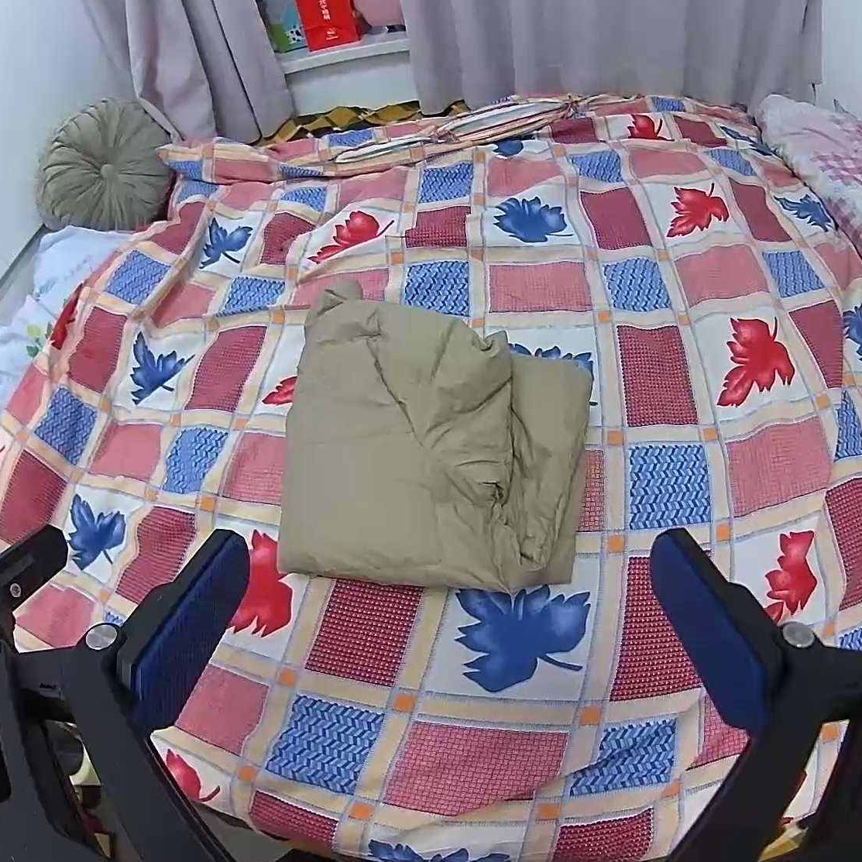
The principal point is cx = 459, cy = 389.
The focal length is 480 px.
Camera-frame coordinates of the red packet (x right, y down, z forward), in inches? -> [-13.5, -40.0, 38.1]
